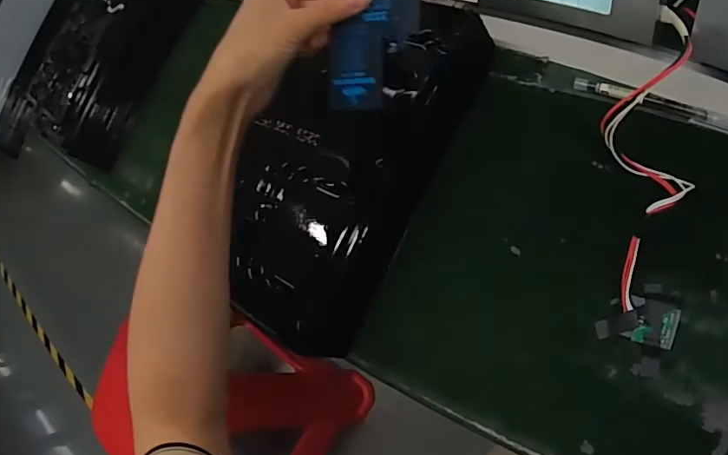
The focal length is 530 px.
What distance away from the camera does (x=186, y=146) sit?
1.058ft

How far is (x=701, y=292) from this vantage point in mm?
315

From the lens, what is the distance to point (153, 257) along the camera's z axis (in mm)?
326

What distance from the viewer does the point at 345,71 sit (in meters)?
0.333

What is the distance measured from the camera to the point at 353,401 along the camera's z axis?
120.3cm

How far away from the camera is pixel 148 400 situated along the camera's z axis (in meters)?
0.318

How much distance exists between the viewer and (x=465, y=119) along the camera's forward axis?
1.441ft

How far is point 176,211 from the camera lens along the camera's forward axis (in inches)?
12.89
